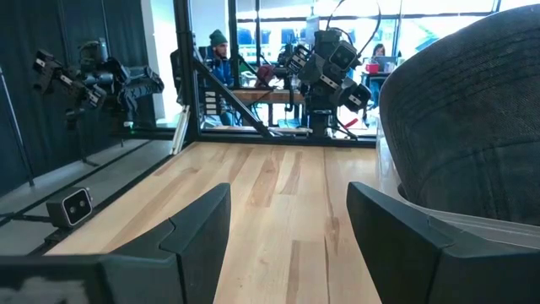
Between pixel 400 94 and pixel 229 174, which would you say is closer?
pixel 400 94

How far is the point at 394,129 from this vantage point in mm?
229

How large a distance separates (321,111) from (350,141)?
0.366ft

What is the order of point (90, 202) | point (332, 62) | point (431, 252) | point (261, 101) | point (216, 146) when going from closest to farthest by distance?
point (431, 252), point (90, 202), point (332, 62), point (216, 146), point (261, 101)

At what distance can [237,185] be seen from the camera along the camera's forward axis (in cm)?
53.5

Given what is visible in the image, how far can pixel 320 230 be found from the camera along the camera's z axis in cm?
39.9

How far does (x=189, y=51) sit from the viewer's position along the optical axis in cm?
73.5

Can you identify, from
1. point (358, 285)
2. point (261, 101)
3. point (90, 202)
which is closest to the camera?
point (358, 285)

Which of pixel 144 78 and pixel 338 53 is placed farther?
pixel 144 78

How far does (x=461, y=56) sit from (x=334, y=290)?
25.1cm

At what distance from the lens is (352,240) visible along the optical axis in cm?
37.7

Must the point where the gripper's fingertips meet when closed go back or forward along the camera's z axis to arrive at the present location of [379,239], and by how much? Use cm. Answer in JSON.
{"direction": "back", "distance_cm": 2.5}

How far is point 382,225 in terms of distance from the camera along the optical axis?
3.23 inches

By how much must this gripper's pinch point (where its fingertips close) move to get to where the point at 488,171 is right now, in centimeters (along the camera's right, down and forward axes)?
(12.4, -0.7, 5.9)

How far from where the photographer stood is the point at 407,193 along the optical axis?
24.1 centimetres

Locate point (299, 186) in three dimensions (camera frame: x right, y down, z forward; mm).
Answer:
(55, 64, 529)

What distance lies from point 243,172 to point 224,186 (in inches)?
19.32

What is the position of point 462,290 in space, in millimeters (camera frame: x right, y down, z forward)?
(38, 27, 54)

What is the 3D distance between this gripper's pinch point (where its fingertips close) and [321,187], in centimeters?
42.6

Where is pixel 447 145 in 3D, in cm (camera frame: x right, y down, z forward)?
(12.3, -0.5, 19.0)

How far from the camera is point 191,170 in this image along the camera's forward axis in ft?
1.992

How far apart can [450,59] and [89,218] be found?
1.643 ft

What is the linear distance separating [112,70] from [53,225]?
0.539 m

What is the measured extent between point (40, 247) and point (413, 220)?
1.496 ft

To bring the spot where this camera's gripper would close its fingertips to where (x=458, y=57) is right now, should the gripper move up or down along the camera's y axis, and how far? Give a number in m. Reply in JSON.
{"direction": "up", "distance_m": 0.078}

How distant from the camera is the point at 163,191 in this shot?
51.4 centimetres

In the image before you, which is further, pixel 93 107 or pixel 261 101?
pixel 261 101
